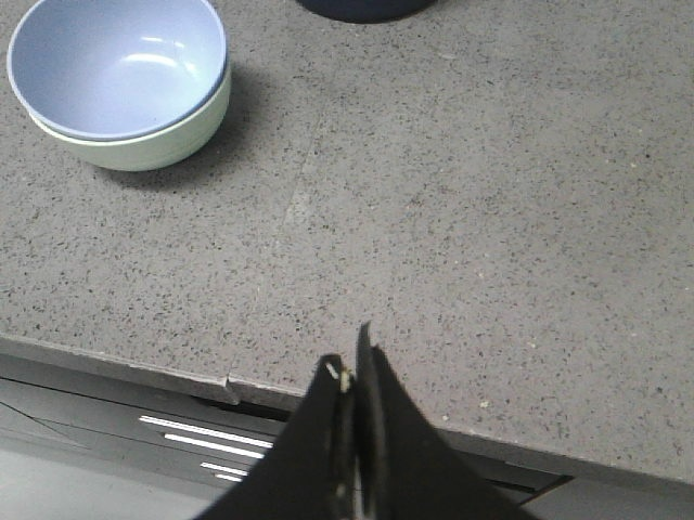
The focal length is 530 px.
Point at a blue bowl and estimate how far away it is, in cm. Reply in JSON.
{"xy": [114, 69], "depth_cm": 40.3}
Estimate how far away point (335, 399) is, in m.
0.092
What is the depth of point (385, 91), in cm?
40.5
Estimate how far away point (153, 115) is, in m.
0.397
